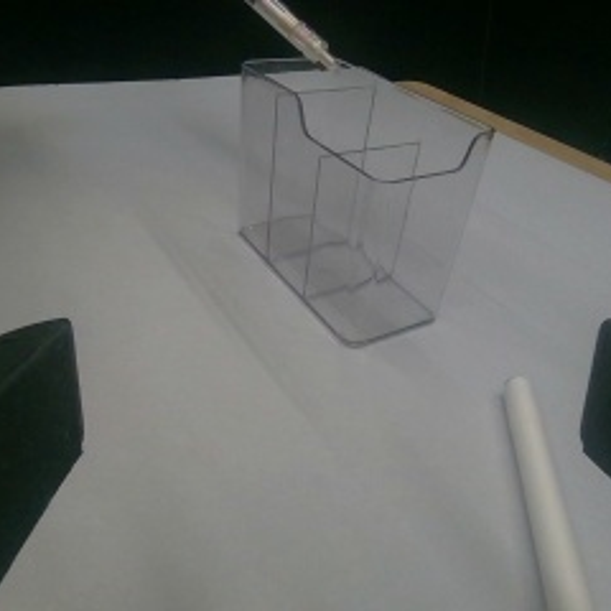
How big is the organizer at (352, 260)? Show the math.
Actual span: about 12.4 cm
Edges: (307, 303), (375, 74)
Span in the image = sqrt((375 - 307)^2 + (303 - 74)^2) = 239 px
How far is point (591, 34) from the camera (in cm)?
159.7
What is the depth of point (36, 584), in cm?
16.7
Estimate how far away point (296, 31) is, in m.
0.299
